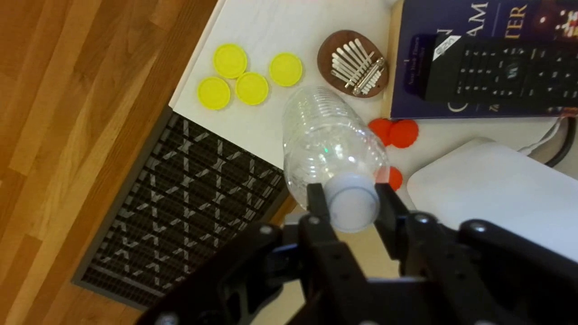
Measured in real life, the narrower of the yellow discs and the thumb piano is the yellow discs.
Carrying the white box @ 492,189 to the thumb piano means a horizontal move to the left in the frame.
In camera directions, the yellow discs @ 251,88 must be moved to the white box @ 492,189 by 206 millimeters right, 94 millimeters down and 43 millimeters back.
The way the thumb piano must go, vertically in the frame, to land at the white box @ 492,189 is down.
In the image, the yellow discs is, relative to the cap @ 354,211, on the left.
the depth move for the cap @ 354,211 to reach the thumb piano, relative to the camera, is farther
The way the cap @ 354,211 must go, vertically in the frame, to land at the yellow discs is up.
